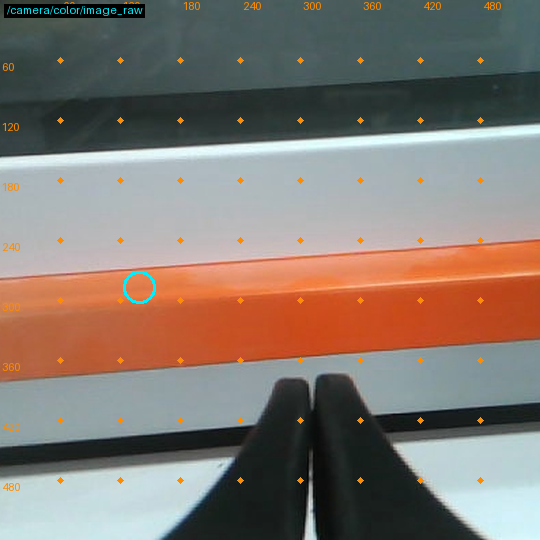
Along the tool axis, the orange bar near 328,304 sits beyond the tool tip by 72mm.
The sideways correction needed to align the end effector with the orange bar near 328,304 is 5mm right.
